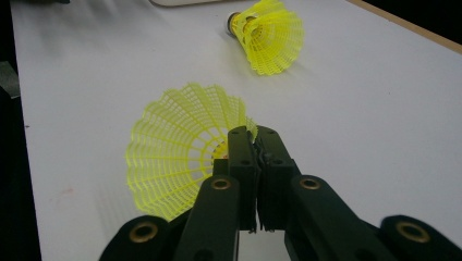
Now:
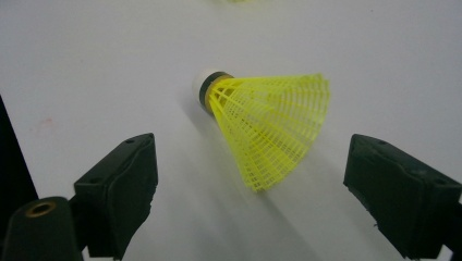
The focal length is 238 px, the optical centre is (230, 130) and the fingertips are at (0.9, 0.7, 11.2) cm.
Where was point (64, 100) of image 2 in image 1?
[89, 169]
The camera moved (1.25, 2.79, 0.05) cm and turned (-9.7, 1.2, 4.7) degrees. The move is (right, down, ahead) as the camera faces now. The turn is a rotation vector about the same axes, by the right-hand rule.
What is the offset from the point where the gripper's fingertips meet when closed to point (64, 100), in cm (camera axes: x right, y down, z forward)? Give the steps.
Same point in image 1: (89, 169)
Lens distortion: small
With the camera's turn undone = (89, 169) rotated by (9.7, -1.2, -4.7) degrees = (87, 140)
Disparity in y = 140 - 100 = 40 px
Pixels from centre = 140 - 130 = 10 px
Depth = (focal length * move down - pixels from centre * move ahead) / disparity = (238 * 2.79 - 10 * 0.05) / 40 = (664.02 - 0.5) / 40 = 663.52 / 40 = 16.6 cm
Right of the camera = (x - centre x) * depth / focal length = (64 - 230) * 16.6 / 238 = -11.6 cm
Down from the camera = (y - centre y) * depth / focal length = (100 - 130) * 16.6 / 238 = -2.1 cm
Offset = (right, down, depth) - fingertips = (-11.6, -2.1, 16.6) - (0.9, 0.7, 11.2) = (-12.5, -2.8, 5.4) cm
Would the fingertips close on that exact spot? no
